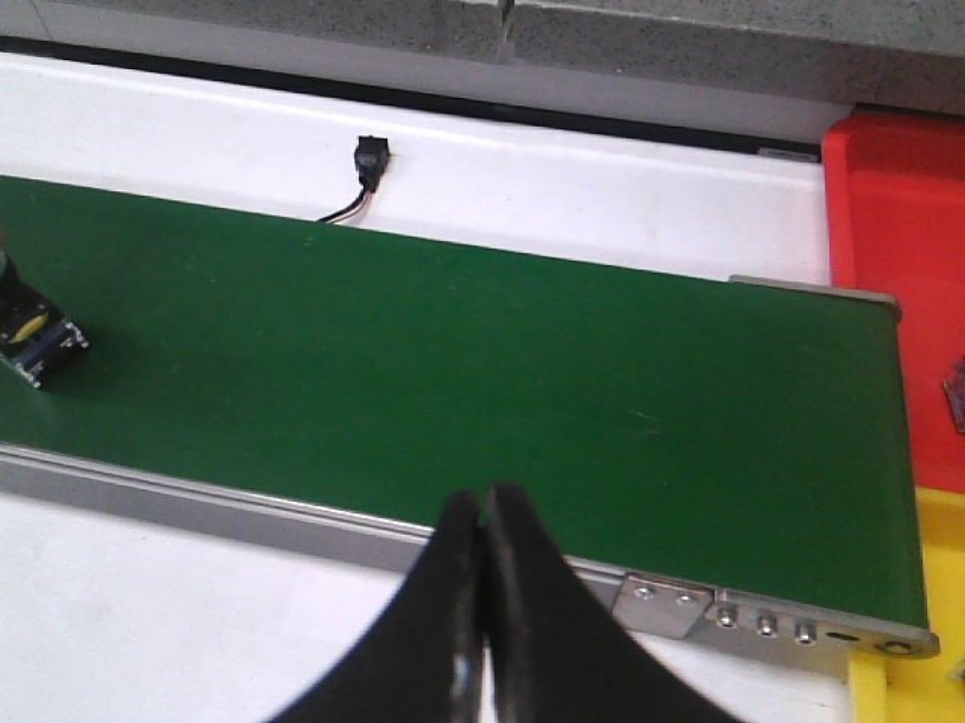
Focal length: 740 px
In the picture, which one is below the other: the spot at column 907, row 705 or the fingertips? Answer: the spot at column 907, row 705
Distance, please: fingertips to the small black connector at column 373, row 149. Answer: 41.9 cm
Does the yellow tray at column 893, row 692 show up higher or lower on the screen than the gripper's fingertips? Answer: lower
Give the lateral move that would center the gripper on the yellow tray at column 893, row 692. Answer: right: 17.2 cm
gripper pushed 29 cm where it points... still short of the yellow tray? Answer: no
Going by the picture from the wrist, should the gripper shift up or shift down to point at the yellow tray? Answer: down
